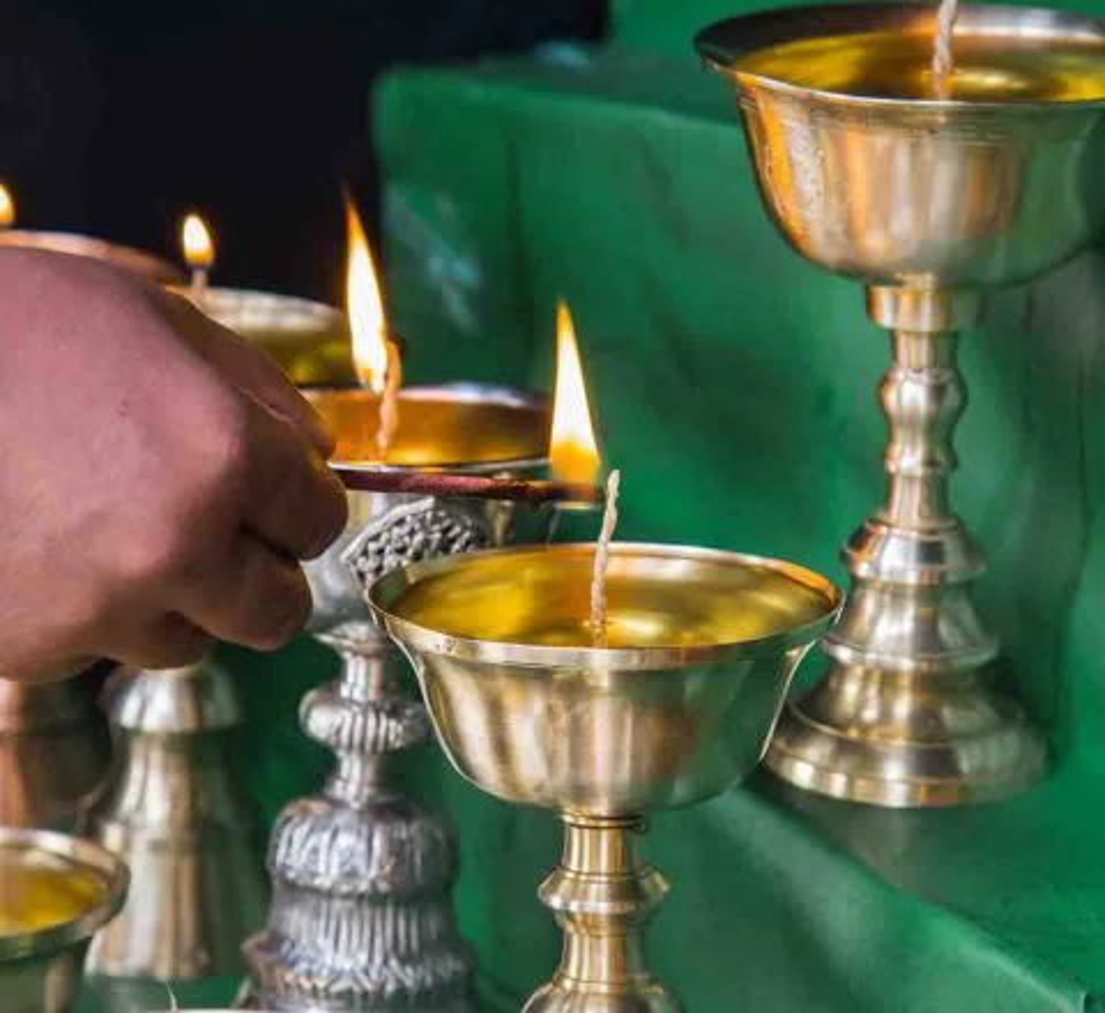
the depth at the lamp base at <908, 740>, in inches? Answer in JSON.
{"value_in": 33.9}
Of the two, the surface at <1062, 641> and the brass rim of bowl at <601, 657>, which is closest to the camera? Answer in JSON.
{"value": "brass rim of bowl at <601, 657>"}
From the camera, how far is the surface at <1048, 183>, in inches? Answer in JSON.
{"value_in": 31.6}
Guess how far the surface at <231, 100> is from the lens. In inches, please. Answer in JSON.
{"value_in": 48.2}
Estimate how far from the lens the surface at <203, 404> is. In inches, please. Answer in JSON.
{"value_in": 29.1}
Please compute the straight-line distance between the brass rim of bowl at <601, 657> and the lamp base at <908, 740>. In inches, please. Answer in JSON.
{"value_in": 6.1}
